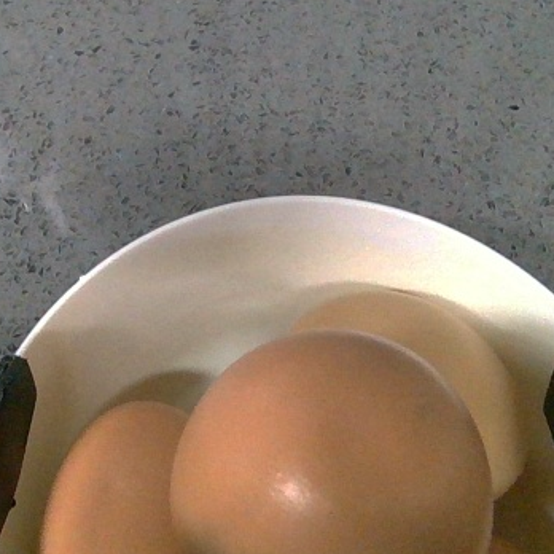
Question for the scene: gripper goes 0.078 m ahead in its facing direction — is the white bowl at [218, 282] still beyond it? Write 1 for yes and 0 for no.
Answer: 0
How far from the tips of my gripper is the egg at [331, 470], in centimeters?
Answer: 2.8 cm.
